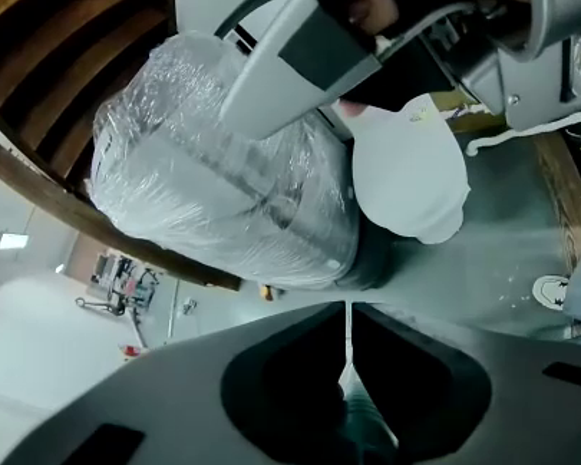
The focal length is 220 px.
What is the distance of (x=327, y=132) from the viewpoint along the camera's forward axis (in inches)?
32.37

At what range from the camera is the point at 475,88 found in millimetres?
66

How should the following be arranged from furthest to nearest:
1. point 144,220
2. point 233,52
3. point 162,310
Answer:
point 162,310, point 144,220, point 233,52

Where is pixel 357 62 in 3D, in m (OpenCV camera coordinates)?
(0.021, -0.061, 0.061)

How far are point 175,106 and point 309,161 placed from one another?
0.41 meters

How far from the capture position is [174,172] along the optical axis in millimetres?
477

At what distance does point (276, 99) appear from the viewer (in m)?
0.09

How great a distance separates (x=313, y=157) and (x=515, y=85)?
672 mm

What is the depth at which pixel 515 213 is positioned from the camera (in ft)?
1.94

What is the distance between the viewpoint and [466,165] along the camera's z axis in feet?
2.62

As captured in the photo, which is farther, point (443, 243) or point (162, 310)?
point (162, 310)

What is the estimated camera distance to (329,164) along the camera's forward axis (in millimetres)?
748

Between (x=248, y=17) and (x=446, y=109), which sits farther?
(x=446, y=109)

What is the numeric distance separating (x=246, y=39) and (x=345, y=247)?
0.96m

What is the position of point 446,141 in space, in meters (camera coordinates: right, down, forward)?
(0.461, -0.270, 0.502)

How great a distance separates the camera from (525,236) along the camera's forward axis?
21.35 inches

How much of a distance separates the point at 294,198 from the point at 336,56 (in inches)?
22.84
